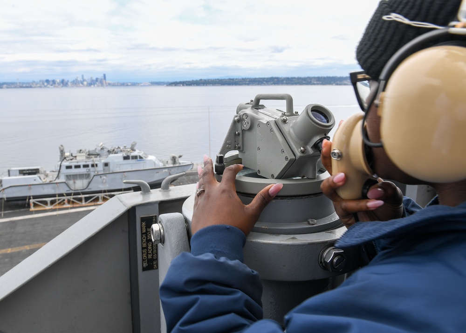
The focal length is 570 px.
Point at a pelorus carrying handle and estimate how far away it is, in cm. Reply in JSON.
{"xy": [276, 98], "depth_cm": 107.2}
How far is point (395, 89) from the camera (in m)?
0.65
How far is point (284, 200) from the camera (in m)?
1.00
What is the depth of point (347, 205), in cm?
84.0
